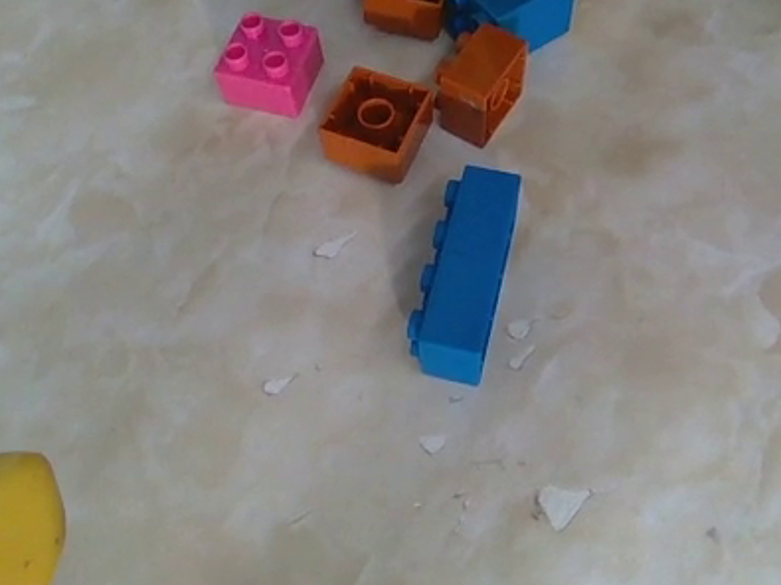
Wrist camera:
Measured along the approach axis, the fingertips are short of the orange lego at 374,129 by 19.3 centimeters.
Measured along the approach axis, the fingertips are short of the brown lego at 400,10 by 24.7 centimeters.
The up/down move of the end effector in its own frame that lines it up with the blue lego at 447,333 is 5.9 centimeters down.
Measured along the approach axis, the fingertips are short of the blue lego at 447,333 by 12.1 centimeters.
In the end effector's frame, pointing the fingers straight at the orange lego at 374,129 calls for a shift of 2.5 centimeters left and 2.2 centimeters down.
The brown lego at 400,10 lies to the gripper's left.
